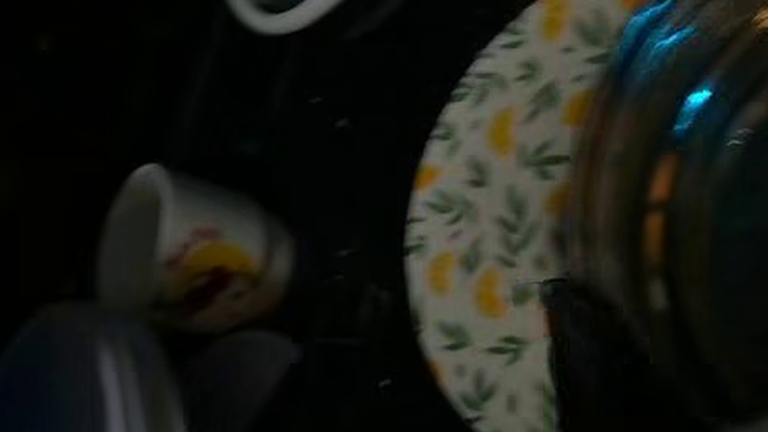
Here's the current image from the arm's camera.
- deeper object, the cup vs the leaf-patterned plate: the cup
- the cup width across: 7.2 centimeters
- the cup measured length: 10.6 centimeters
